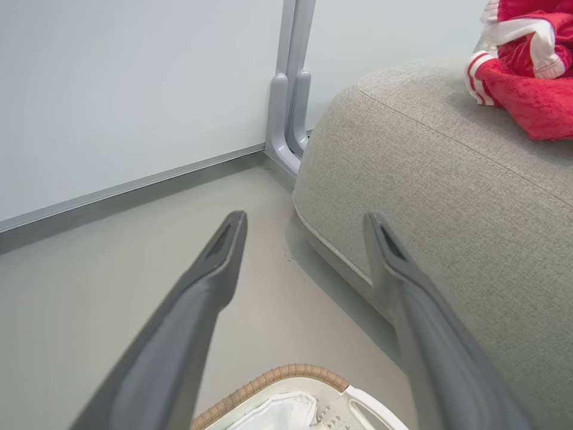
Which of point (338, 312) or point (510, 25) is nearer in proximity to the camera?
point (510, 25)

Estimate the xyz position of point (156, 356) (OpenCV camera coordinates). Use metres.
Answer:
(-0.028, 0.031, 0.061)

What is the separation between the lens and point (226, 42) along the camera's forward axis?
0.509 m

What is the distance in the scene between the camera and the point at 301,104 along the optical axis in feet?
2.292

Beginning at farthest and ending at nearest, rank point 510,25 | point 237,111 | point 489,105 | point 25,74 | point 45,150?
1. point 237,111
2. point 45,150
3. point 25,74
4. point 489,105
5. point 510,25

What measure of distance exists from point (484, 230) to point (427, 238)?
57 millimetres

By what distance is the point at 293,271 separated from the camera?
558 mm

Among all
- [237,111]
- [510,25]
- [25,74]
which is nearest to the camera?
[510,25]

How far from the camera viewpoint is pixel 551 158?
0.853ft

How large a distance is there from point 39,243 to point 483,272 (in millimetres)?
684

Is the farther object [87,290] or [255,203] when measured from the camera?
[255,203]

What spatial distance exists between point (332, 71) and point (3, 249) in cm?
76.2

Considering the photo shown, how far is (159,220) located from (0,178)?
0.249 m

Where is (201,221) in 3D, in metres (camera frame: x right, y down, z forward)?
(-0.177, 0.014, 0.616)

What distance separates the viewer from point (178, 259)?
0.539 m

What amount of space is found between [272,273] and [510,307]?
373mm

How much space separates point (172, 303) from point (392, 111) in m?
0.335

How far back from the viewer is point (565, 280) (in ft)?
0.768

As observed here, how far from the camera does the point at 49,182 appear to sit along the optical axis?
466 millimetres

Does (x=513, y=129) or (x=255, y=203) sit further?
(x=255, y=203)

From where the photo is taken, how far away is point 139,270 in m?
0.511

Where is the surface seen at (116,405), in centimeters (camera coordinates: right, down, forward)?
(-3.2, 3.6, 5.3)

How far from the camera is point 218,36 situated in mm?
496
